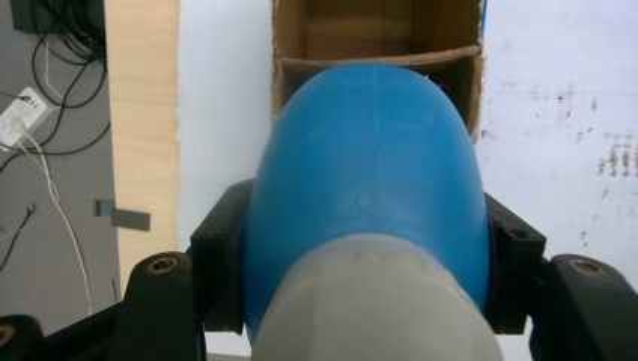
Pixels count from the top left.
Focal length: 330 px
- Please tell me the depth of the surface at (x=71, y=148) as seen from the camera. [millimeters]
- 1053 mm.
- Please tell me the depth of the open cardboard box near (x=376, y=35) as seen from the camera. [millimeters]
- 304 mm.
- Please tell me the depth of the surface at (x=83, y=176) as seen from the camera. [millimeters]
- 1066 mm.
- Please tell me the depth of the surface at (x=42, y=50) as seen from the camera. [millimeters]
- 1005 mm.
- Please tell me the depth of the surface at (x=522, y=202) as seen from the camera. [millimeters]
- 323 mm.
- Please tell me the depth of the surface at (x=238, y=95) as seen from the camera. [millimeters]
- 329 mm.
